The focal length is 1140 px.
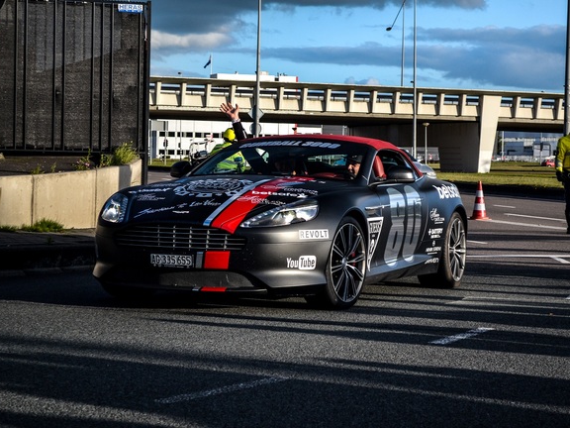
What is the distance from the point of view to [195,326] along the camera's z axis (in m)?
7.73

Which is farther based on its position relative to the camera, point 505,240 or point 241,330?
point 505,240

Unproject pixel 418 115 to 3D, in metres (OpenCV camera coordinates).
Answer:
(8.46, -6.25, 72.51)

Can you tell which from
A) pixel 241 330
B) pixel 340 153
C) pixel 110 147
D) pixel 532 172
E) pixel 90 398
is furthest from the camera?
pixel 532 172

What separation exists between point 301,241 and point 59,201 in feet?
25.8

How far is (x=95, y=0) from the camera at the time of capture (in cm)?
2043

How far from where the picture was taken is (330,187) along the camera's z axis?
9078mm

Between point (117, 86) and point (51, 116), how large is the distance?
1.29 meters

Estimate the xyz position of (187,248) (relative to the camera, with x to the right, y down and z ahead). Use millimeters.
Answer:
(-707, 247, 8273)

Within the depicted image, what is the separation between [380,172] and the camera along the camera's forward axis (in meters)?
10.2

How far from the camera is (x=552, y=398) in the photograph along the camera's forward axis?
5.65 m

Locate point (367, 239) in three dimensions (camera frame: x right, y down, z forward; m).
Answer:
(0.67, 0.20, 9.20)

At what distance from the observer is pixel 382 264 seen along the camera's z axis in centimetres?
959

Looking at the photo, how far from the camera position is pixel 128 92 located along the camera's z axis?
817 inches

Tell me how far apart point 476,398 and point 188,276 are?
317 centimetres

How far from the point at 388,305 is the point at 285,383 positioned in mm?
3586

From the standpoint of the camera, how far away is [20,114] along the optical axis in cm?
2045

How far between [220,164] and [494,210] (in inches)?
695

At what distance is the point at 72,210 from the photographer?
15919mm

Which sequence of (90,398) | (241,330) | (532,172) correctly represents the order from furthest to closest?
(532,172), (241,330), (90,398)

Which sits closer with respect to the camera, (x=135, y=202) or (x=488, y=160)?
(x=135, y=202)

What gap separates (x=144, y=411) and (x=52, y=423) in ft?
1.45

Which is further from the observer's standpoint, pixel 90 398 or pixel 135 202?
pixel 135 202
